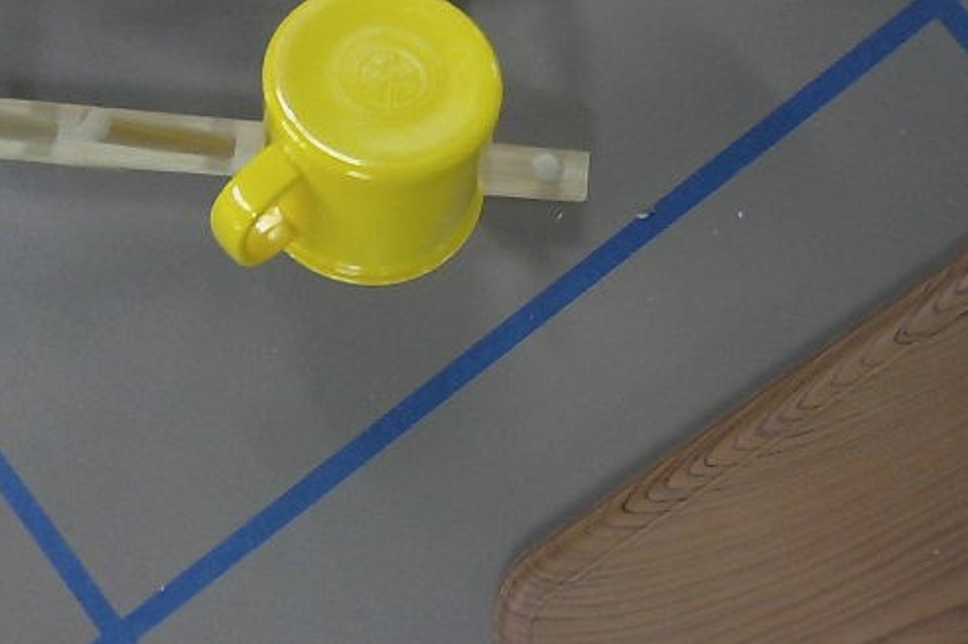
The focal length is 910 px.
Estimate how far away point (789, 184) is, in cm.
34.1
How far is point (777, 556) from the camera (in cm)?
32.3
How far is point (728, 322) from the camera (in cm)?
34.0
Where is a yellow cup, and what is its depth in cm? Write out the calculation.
Pixel: (383, 87)
Endpoints: (268, 114), (479, 153)
Span in pixels = sqrt((479 - 268)^2 + (153 - 114)^2) = 215 px
Real span ≈ 5.7 cm
Distance = focal length * real span / span in pixels = 910 * 5.7 / 215 = 24.1 cm
